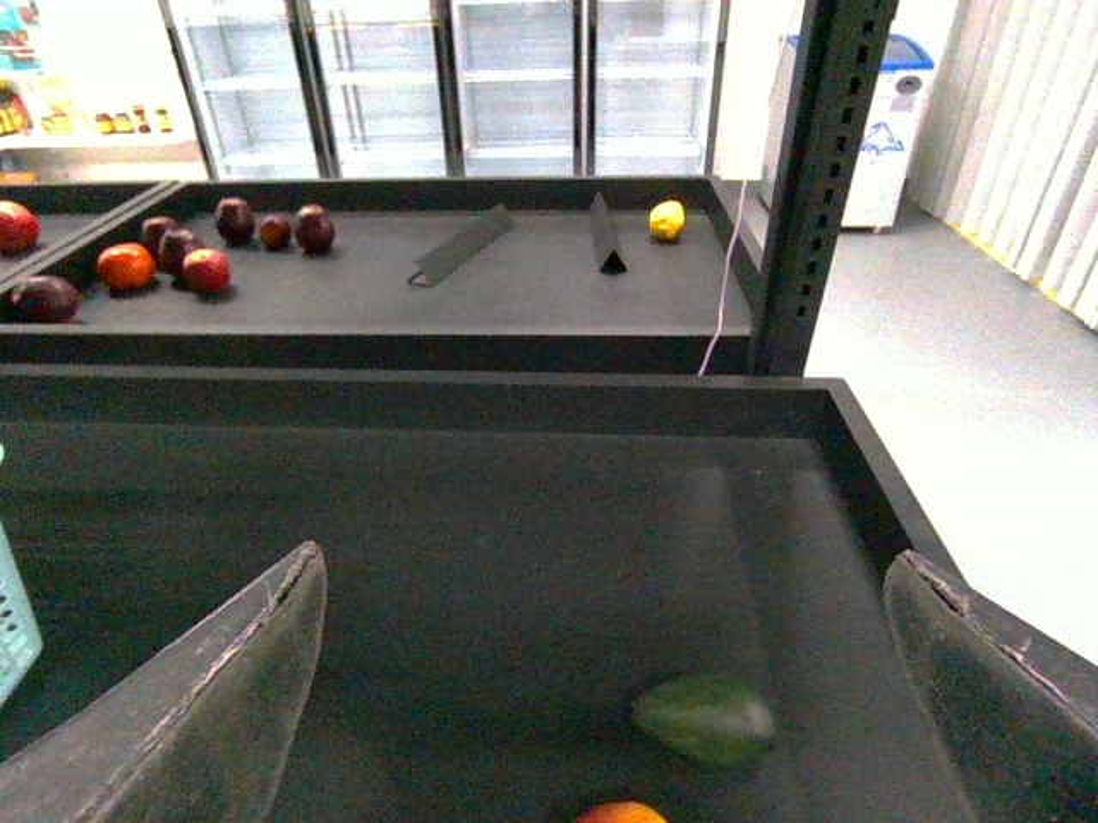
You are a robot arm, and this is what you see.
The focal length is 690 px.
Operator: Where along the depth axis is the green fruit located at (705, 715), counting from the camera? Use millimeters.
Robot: 458 mm
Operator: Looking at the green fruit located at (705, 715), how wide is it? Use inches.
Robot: 2.3 in
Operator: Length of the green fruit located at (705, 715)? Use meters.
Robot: 0.084 m
